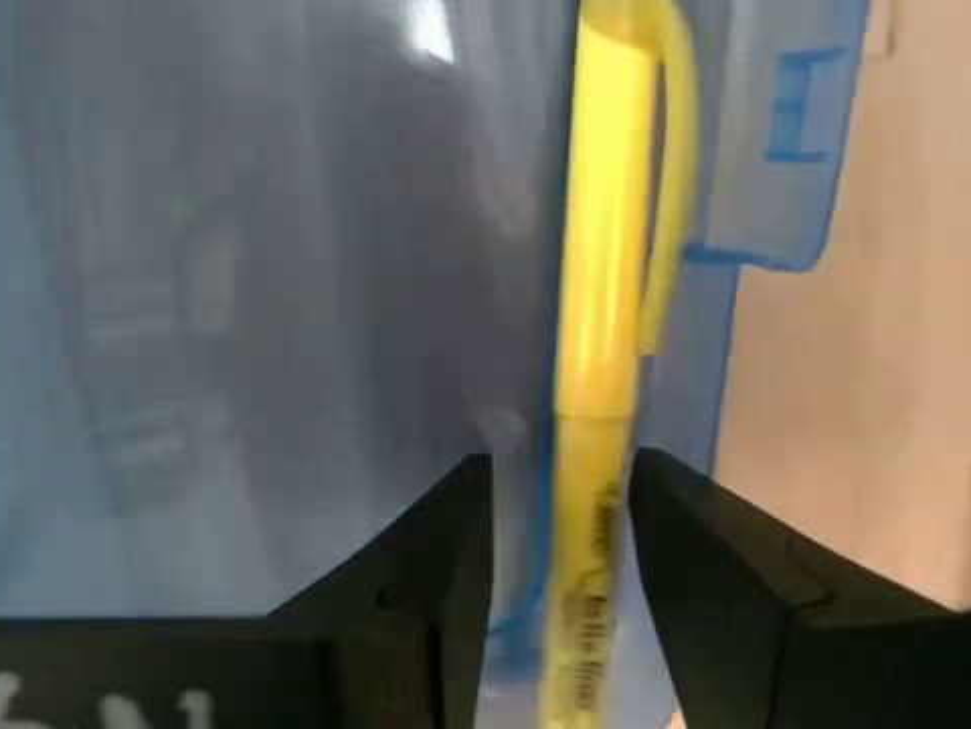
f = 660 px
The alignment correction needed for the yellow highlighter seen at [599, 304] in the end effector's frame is 4 mm right and 31 mm up.
